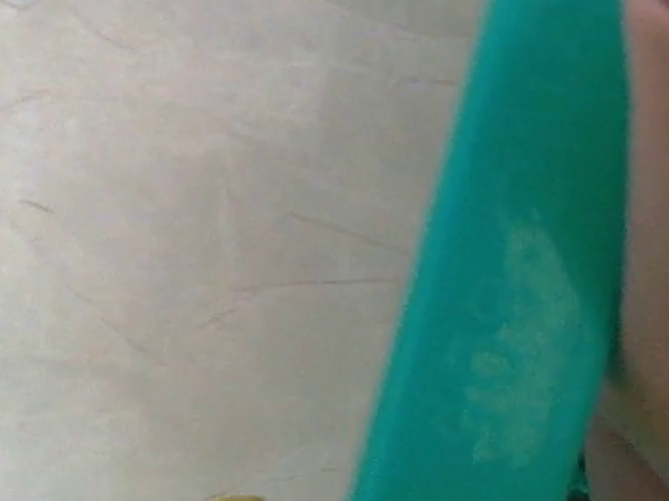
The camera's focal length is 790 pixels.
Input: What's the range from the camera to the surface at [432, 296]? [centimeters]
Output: around 6.2 cm
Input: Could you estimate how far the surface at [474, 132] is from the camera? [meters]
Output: around 0.061 m
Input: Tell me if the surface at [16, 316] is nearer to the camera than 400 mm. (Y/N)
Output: Y
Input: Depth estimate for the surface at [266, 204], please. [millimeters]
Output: around 159 mm
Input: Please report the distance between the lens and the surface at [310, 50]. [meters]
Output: around 0.157 m
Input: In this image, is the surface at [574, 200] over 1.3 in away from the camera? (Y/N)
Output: Y
